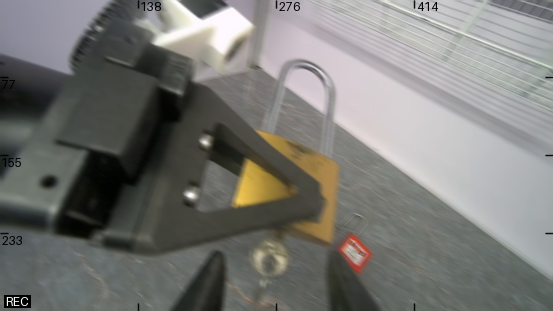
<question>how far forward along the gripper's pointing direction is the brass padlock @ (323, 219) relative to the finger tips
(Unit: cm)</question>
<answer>2.9 cm</answer>
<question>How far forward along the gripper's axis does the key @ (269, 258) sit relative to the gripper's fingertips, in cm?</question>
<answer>1.3 cm</answer>
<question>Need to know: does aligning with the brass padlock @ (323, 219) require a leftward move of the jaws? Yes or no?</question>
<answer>No</answer>
